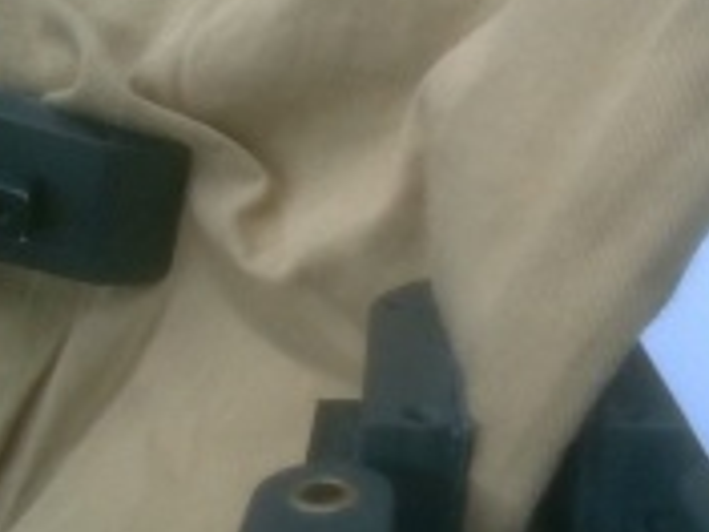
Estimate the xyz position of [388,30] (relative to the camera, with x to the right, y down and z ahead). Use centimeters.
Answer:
(0.4, -2.8, 10.5)

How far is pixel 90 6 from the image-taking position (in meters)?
0.12

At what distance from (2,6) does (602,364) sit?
8.9 centimetres

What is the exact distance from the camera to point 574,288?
81mm

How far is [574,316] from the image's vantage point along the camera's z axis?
80mm

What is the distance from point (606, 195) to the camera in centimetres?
8.0

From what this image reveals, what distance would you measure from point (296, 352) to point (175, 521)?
0.086ft

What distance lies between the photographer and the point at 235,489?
0.11 metres

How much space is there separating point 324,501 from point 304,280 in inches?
1.63

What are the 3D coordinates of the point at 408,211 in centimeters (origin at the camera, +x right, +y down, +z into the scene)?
(0.6, -0.6, 10.0)

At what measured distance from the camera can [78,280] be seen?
0.364 feet

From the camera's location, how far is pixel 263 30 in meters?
0.11

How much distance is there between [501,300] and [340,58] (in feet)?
0.13

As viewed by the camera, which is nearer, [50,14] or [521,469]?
[521,469]

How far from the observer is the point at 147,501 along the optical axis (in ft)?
0.38

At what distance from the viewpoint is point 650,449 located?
0.07 m

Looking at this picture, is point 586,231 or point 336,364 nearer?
point 586,231

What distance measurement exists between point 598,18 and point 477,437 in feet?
0.14

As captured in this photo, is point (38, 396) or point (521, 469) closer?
point (521, 469)

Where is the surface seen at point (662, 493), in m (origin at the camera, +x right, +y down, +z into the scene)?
(0.026, 0.019, 0.072)

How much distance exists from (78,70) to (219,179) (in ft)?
0.07
